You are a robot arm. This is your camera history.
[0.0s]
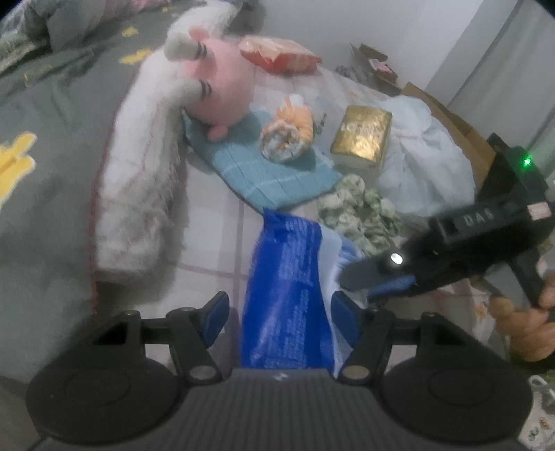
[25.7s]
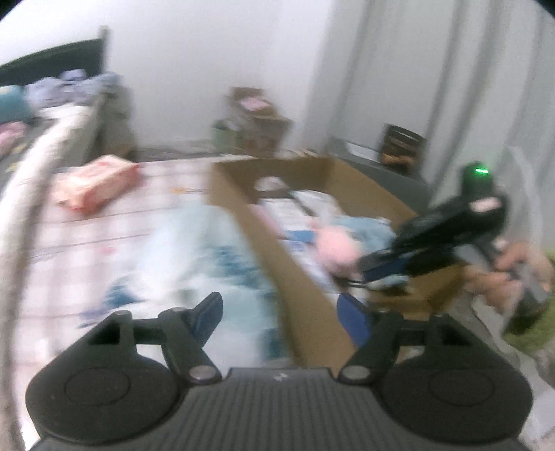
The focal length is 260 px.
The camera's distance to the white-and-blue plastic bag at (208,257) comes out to 24.6 cm.
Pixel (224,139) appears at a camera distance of 169.5 cm.
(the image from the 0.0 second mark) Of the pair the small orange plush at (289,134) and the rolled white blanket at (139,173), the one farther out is the small orange plush.
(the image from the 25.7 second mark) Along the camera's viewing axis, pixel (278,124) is 167.8 cm out.
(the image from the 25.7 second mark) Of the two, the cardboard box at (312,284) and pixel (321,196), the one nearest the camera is the cardboard box at (312,284).
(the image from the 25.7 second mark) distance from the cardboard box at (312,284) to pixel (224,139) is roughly 168.1 cm
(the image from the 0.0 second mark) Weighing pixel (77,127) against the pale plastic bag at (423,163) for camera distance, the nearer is pixel (77,127).
